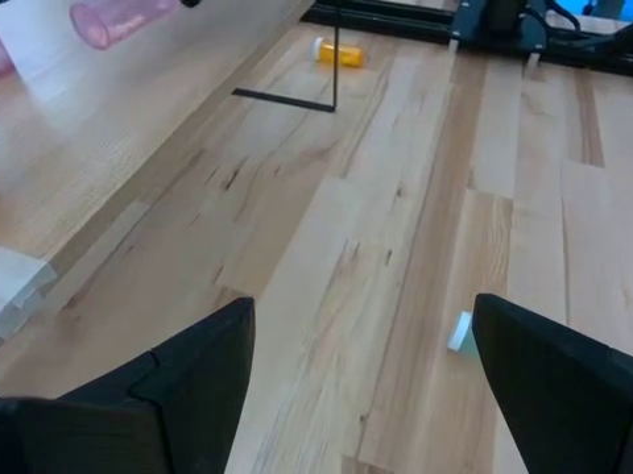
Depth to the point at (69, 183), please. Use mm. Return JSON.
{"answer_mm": 182}

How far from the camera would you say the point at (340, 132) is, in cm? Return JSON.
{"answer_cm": 45.8}

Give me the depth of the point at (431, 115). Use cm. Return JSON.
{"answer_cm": 48.2}

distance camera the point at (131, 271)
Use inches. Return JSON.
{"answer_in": 13.1}

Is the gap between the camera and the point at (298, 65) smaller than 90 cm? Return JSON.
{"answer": true}

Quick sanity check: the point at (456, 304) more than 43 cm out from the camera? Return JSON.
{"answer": false}

